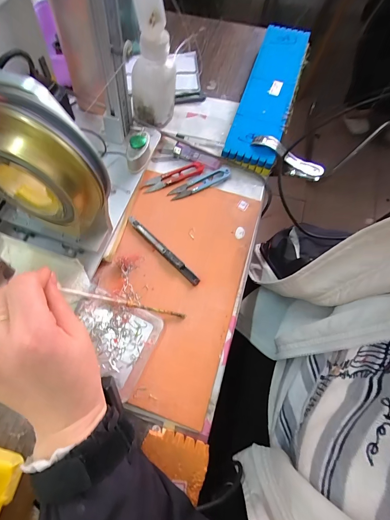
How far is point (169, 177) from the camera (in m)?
0.41
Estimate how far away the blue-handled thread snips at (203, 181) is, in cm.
41.0
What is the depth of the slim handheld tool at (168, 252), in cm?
37.0
